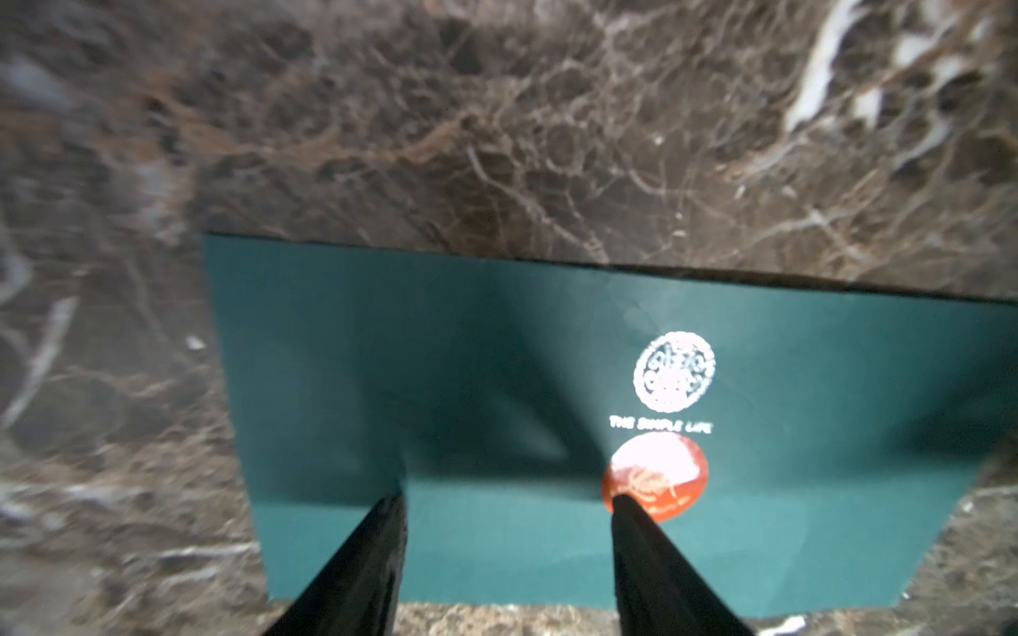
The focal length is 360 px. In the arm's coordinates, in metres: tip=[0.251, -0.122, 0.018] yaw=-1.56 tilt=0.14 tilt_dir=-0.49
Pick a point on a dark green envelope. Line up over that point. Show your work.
Dark green envelope: at (436, 374)
Spot straight below the gripper: (498, 487)
Error right in the picture ≈ -0.016 m
Error up in the picture ≈ 0.035 m
Picture right, in the arm's axes = (cos(yaw), sin(yaw)) = (cos(-1.56), sin(-1.56)) = (0.011, -1.000)
Picture up, in the arm's axes = (-sin(yaw), cos(yaw)) = (1.000, 0.011)
Move = error right × picture right + error up × picture up = -0.016 × (0.011, -1.000) + 0.035 × (1.000, 0.011) = (0.035, 0.016) m
New position = tip + move = (0.251, -0.122) + (0.035, 0.016) = (0.286, -0.106) m
Distance to move = √(0.035² + 0.016²) = 0.038 m
Lined up to begin with (within 0.02 m)? 0.038 ≥ 0.02, so no
